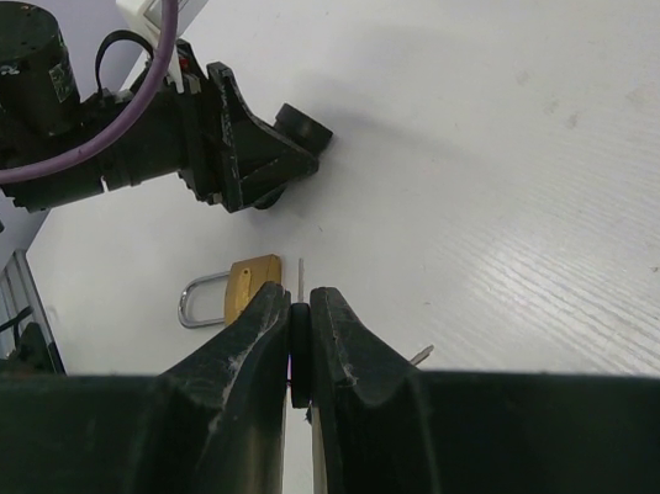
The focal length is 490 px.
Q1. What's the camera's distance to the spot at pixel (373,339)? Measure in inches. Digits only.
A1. 3.9

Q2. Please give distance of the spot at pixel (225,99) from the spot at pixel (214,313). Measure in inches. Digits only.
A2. 7.6

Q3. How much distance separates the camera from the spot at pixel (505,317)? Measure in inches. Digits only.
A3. 10.5

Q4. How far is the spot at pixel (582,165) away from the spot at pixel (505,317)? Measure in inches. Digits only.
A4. 3.7

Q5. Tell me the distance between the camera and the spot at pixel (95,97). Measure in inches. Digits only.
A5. 11.4

